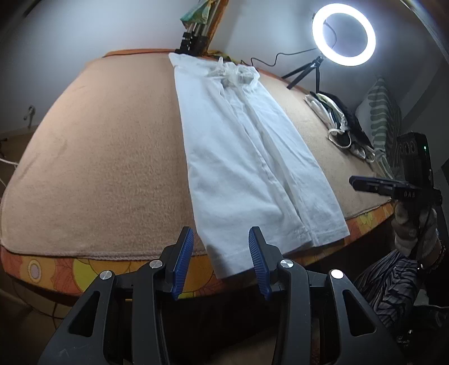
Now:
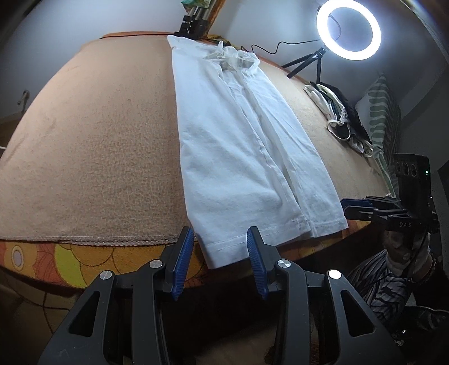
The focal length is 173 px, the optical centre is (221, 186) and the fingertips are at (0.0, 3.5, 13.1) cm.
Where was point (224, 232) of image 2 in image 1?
[231, 246]
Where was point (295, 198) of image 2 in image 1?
[296, 211]
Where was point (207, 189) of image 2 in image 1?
[214, 207]
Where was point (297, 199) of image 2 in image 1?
[298, 212]
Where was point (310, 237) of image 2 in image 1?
[311, 246]
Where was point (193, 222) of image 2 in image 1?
[202, 238]
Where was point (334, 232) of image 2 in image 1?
[336, 240]
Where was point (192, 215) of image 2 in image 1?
[201, 231]
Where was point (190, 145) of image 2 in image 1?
[197, 166]
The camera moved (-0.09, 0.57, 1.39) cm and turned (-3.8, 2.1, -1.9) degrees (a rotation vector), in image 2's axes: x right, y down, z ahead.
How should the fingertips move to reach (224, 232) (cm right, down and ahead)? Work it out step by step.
Same point in image 1: (231, 246)
Lens distortion: small
Without the rotation = (231, 246) rotated by (3.8, -2.1, 1.9) degrees = (223, 234)
Disparity in y = 234 - 232 = 2 px, too small to triangulate
Depth by eye ≈ 12.4 cm
Right of the camera = (x - centre x) * depth / focal length = (224 - 221) * 12.4 / 173 = 0.2 cm
Down from the camera = (y - centre y) * depth / focal length = (232 - 186) * 12.4 / 173 = 3.3 cm
From the fingertips = (right, down, depth) - fingertips = (0.2, 3.3, 12.4) - (0.0, 3.5, 13.1) = (0.2, -0.2, -0.7) cm
Between the fingers? yes
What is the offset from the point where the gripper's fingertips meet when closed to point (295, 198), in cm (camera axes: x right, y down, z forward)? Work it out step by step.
Same point in image 1: (296, 211)
Lens distortion: small
Without the rotation = (296, 211) rotated by (3.8, -2.1, 1.9) degrees = (287, 201)
Disparity in x = 287 - 295 = -8 px, too small to triangulate
Depth by eye ≈ 17.4 cm
Right of the camera ≈ 7.9 cm
Down from the camera ≈ 1.3 cm
From the fingertips = (right, down, depth) - fingertips = (7.9, 1.3, 17.4) - (0.0, 3.5, 13.1) = (7.9, -2.2, 4.3) cm
Between the fingers? no
